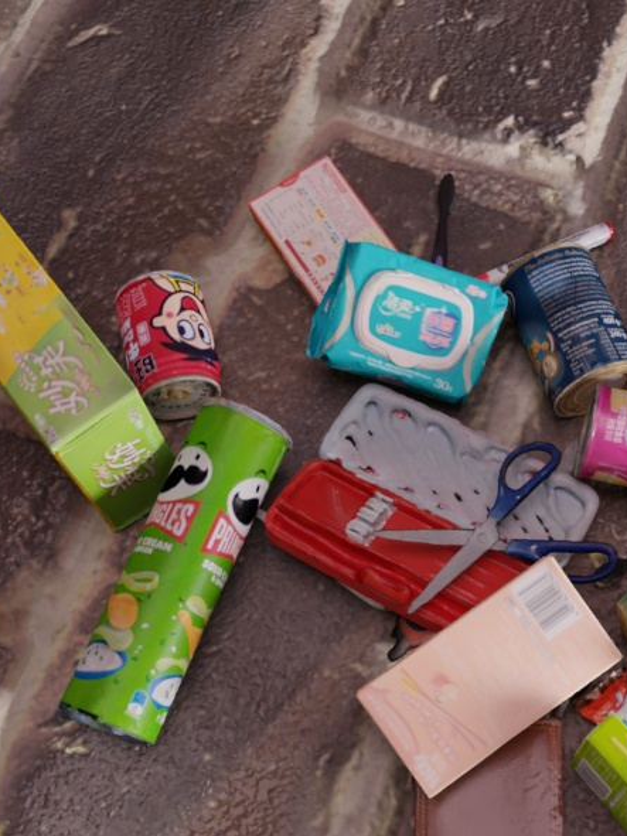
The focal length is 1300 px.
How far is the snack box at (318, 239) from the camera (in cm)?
102.0
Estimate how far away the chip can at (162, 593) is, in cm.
88.8
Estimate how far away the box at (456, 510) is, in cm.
92.2
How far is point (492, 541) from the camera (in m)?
0.89
